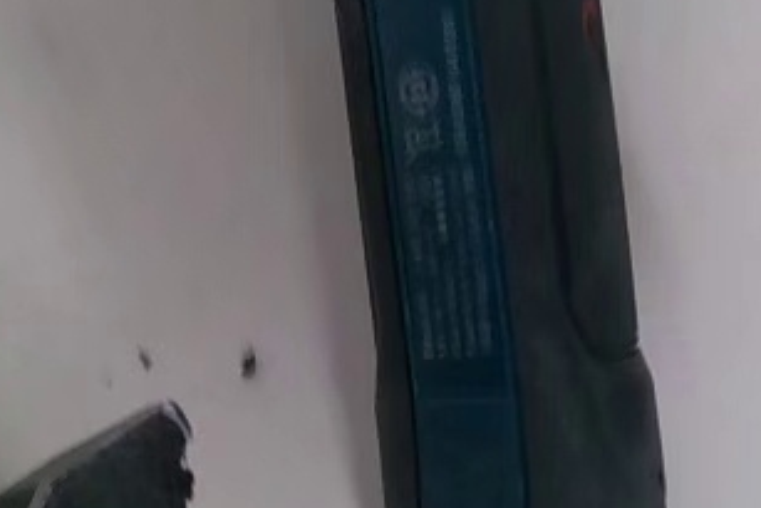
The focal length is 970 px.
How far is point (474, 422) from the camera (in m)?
0.120
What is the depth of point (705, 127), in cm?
14.6
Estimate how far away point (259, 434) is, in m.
0.153
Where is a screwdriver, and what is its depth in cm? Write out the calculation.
Pixel: (479, 152)
Edges: (365, 242), (626, 212)
Apparent size = √((626 − 365)² + (242 − 212)²) = 263 px
Actual size ≈ 3.3 cm
Depth = focal length × actual size ÷ apparent size = 970 × 3.3 ÷ 263 = 12.2 cm
